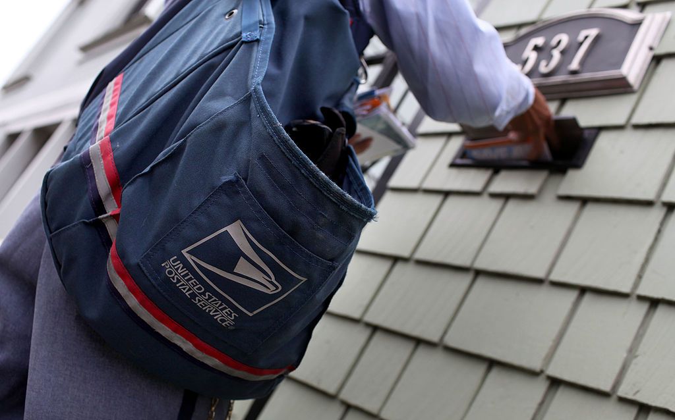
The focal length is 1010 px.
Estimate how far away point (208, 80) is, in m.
1.331
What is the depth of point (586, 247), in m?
1.711
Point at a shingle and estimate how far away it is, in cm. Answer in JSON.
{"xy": [511, 320], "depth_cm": 174.8}
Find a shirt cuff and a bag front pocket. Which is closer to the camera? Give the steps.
Shirt cuff: at (514, 99), depth ≈ 168.7 cm
Bag front pocket: at (236, 269), depth ≈ 126.3 cm
Depths: 126.3 < 168.7
Closer to the camera: bag front pocket
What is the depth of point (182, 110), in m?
1.345
